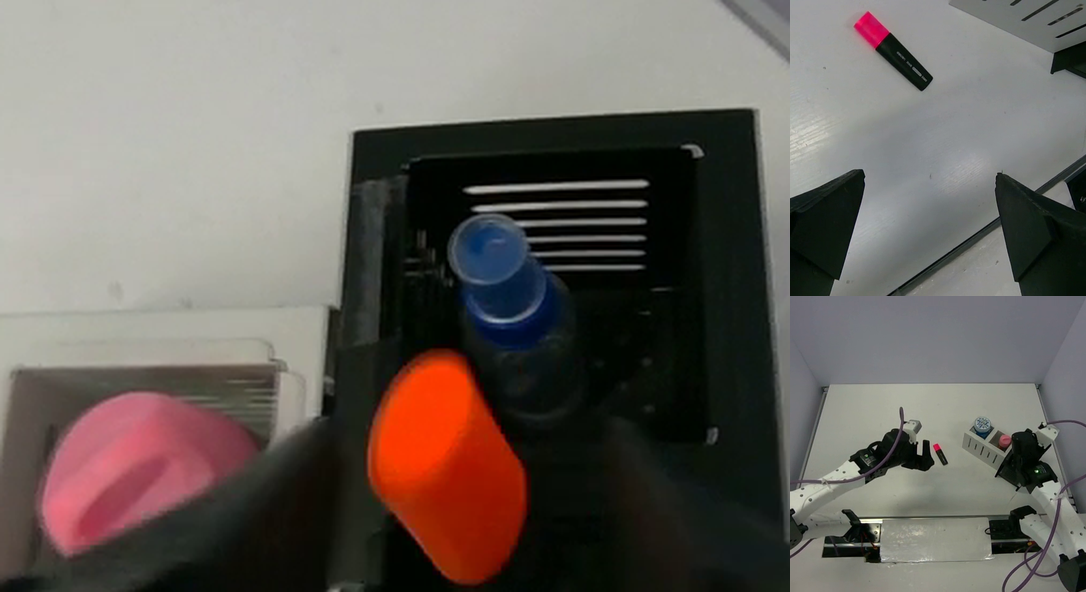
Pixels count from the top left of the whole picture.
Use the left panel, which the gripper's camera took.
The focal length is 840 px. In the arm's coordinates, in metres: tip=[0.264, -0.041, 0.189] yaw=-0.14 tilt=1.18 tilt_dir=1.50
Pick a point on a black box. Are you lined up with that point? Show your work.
Black box: at (549, 127)
Where the gripper would land if lowered vertically: (568, 523)
Gap right in the image ≈ 0.009 m, after correcting for the viewing angle (in raw pixels, the point is left of the landing spot)
Gap up in the image ≈ 0.092 m
Image right, in the arm's axes = (cos(yaw), sin(yaw)) = (cos(-0.14), sin(-0.14)) = (0.990, -0.140)
Image up, in the arm's axes = (-sin(yaw), cos(yaw)) = (0.140, 0.990)
Move = gap right × image right + gap up × image up = 0.009 × (0.990, -0.140) + 0.092 × (0.140, 0.990) = (0.022, 0.090) m
Target = tip + move = (0.264, -0.041) + (0.022, 0.090) = (0.286, 0.049) m
Length of the move = √(0.022² + 0.090²) = 0.093 m
Lined up (within 0.02 m)? 0.093 ≥ 0.02, so no
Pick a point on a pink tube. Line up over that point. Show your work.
Pink tube: at (142, 468)
Where the gripper would land if lowered vertically: (568, 523)
Gap right in the image ≈ -0.076 m
Gap up in the image ≈ -0.001 m
Image right, in the arm's axes = (cos(yaw), sin(yaw)) = (cos(-0.14), sin(-0.14)) = (0.990, -0.140)
Image up, in the arm's axes = (-sin(yaw), cos(yaw)) = (0.140, 0.990)
Move = gap right × image right + gap up × image up = -0.076 × (0.990, -0.140) + (-0.001) × (0.140, 0.990) = (-0.075, 0.010) m
Target = tip + move = (0.264, -0.041) + (-0.075, 0.010) = (0.189, -0.031) m
Length of the move = √((-0.075)² + 0.010²) = 0.076 m
Lined up before the move (within 0.02 m)? 0.076 ≥ 0.02, so no
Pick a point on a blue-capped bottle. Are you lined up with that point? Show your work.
Blue-capped bottle: at (502, 276)
Where the gripper would land if lowered vertically: (568, 523)
Gap right in the image ≈ 0.001 m
Gap up in the image ≈ 0.042 m
Image right, in the arm's axes = (cos(yaw), sin(yaw)) = (cos(-0.14), sin(-0.14)) = (0.990, -0.140)
Image up, in the arm's axes = (-sin(yaw), cos(yaw)) = (0.140, 0.990)
Move = gap right × image right + gap up × image up = 0.001 × (0.990, -0.140) + 0.042 × (0.140, 0.990) = (0.007, 0.041) m
Target = tip + move = (0.264, -0.041) + (0.007, 0.041) = (0.271, 0.000) m
Length of the move = √(0.007² + 0.041²) = 0.042 m
Lined up (within 0.02 m)? 0.042 ≥ 0.02, so no
